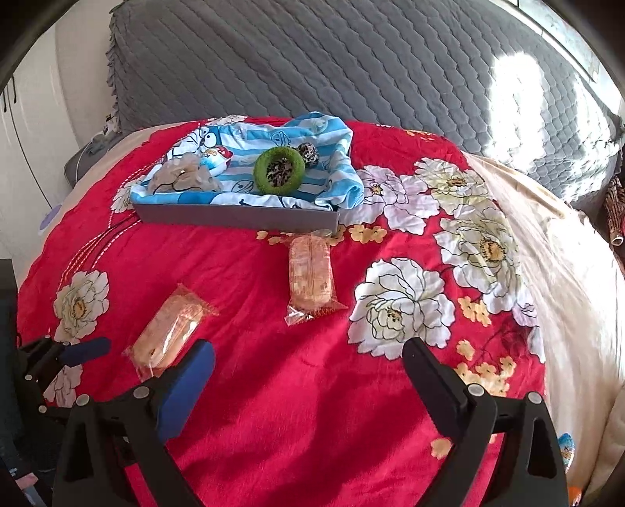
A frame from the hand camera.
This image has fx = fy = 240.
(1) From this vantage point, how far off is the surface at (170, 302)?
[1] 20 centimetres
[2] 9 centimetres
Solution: [1]
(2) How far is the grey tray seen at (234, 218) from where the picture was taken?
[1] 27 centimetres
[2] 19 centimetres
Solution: [1]
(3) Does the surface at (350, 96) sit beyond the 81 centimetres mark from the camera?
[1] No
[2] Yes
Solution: [1]
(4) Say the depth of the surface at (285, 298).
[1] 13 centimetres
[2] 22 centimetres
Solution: [2]
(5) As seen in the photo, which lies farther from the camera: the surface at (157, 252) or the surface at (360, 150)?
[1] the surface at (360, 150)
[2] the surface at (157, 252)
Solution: [1]
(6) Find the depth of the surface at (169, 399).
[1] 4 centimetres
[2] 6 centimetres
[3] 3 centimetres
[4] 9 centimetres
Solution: [2]
